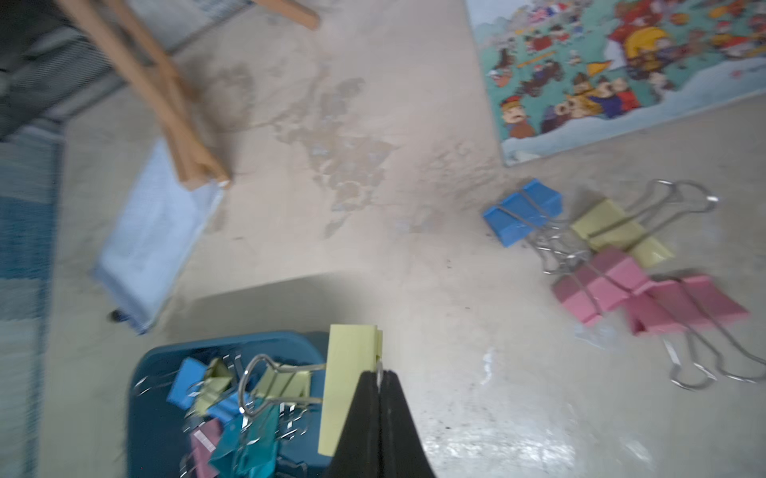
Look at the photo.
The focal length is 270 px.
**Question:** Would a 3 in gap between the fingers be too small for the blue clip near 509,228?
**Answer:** No.

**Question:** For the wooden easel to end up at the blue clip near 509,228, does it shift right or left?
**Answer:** right

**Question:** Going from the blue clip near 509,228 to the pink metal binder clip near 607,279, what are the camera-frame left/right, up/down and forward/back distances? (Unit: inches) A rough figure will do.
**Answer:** right: 2 / down: 1 / back: 1

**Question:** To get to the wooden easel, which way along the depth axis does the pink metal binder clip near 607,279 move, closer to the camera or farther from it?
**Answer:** farther

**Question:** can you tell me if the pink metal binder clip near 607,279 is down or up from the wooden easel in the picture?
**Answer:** down

